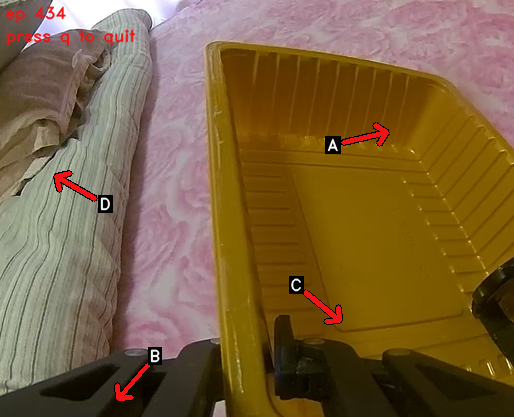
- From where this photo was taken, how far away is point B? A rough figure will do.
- ~69 millimeters.
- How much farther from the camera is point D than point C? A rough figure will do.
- ~246 millimeters.
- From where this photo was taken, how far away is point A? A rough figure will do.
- ~315 millimeters.
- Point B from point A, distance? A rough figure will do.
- ~300 millimeters.
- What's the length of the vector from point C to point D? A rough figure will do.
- ~392 millimeters.
